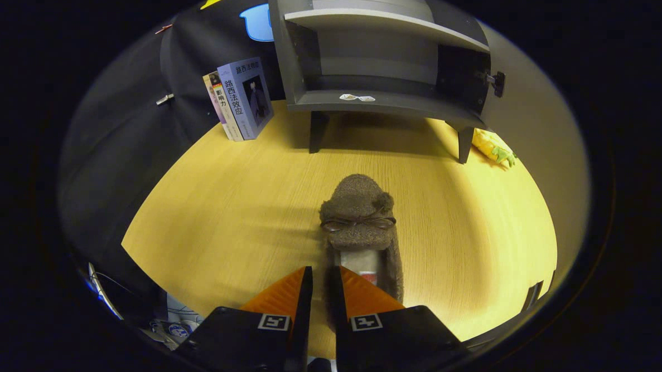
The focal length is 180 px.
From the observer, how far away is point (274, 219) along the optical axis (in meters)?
0.259

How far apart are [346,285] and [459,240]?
0.209 meters

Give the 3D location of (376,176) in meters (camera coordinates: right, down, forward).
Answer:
(0.077, -0.018, 0.305)

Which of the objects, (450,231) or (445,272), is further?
(450,231)

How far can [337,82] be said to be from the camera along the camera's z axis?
0.349m

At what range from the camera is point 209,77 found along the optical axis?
0.870ft

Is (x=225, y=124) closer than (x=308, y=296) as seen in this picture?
No

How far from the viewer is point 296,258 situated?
0.215 meters

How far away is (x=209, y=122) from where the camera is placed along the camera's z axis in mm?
669

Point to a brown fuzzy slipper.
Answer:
(358, 209)

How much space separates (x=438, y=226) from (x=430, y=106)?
0.747 feet

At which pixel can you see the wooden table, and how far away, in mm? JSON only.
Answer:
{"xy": [226, 209], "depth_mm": 275}

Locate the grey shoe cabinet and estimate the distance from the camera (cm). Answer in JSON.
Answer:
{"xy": [377, 100], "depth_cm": 25.9}

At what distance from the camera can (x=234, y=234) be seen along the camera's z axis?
243mm

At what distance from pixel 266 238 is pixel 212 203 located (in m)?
0.143

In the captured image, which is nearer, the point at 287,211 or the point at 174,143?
the point at 287,211

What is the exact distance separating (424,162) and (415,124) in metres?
0.173

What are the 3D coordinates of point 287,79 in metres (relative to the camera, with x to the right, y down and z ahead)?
(-0.064, -0.185, 0.227)

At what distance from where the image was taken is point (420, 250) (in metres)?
0.210

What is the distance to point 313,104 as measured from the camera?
10.24 inches
